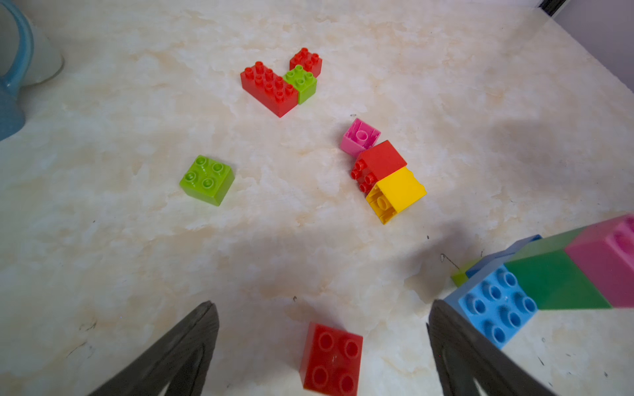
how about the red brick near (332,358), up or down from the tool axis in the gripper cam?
down

